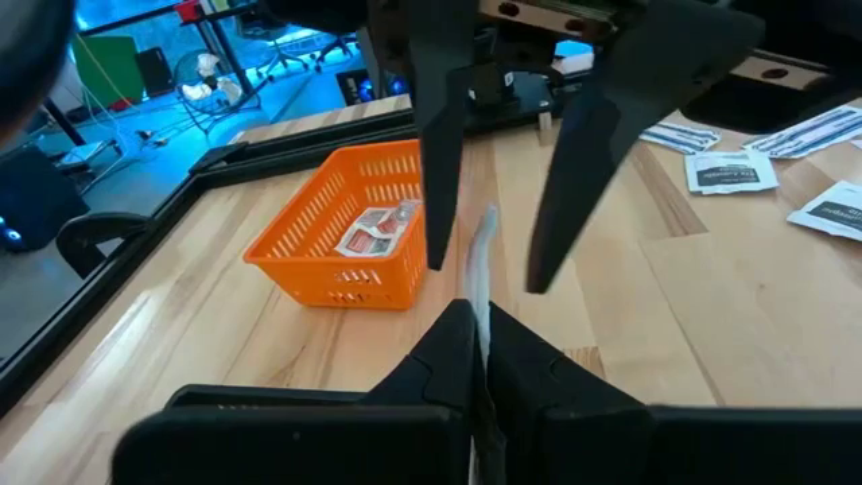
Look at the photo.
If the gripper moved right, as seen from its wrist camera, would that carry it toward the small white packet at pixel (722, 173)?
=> yes
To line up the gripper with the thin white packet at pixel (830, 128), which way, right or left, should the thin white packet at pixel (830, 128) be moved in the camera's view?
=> left
